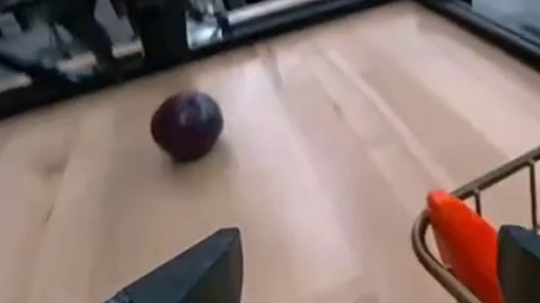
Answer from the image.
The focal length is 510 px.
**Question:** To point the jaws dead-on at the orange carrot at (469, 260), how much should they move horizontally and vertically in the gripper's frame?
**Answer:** 0.039 m right, 0.030 m down.

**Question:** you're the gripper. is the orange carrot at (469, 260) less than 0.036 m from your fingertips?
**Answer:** No.

